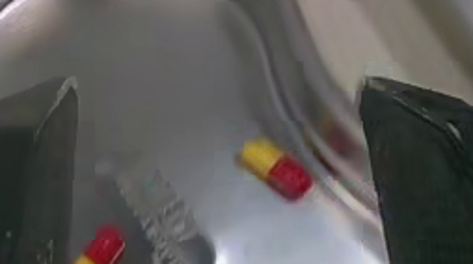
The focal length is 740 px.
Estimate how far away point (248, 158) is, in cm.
19.3
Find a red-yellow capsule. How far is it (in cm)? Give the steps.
Pixel: (285, 175)
Endpoints: (246, 145), (307, 192)
Apparent size = sqrt((307 - 246)^2 + (192 - 145)^2) = 77 px
True size ≈ 1.9 cm
Depth = focal length * true size / apparent size = 740 * 1.9 / 77 = 18.3 cm
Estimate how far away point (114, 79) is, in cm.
20.8
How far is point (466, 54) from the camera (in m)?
0.212
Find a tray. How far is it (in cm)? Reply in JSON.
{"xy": [177, 30], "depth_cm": 21.6}
